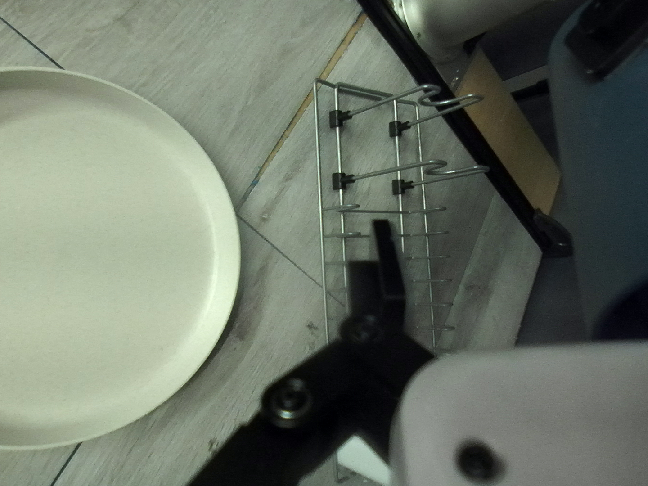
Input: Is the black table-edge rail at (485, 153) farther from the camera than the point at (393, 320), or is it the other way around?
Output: It's the black table-edge rail at (485, 153).
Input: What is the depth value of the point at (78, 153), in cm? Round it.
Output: The camera is 36 cm from the point at (78, 153).
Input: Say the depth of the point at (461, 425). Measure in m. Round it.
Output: It's about 0.07 m away.
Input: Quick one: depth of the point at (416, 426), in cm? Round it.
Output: Its depth is about 7 cm.
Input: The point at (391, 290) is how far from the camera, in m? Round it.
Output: Depth: 0.12 m.
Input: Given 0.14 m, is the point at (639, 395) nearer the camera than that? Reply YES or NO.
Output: YES.
